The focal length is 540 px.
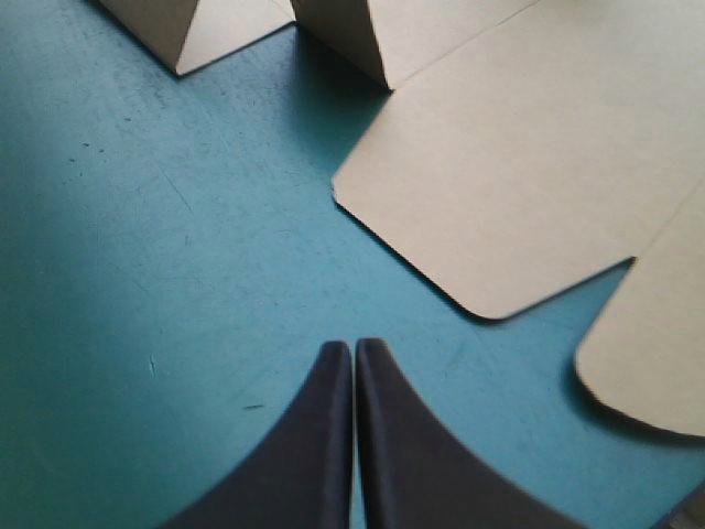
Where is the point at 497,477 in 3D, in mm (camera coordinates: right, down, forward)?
(19, 30, 68)

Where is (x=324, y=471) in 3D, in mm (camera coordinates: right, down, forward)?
(-3, 30, 70)

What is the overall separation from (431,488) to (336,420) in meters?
0.023

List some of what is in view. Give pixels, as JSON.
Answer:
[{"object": "teal-green cover", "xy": [165, 241]}]

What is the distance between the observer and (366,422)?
0.089 meters

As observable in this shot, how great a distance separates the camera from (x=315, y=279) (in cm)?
27.0

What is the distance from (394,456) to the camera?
0.240 feet

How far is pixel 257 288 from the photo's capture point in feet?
0.876

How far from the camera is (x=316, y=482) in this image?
6.7cm

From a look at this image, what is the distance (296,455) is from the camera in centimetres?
7.4

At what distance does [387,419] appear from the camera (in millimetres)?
84

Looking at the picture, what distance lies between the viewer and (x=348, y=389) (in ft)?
0.311
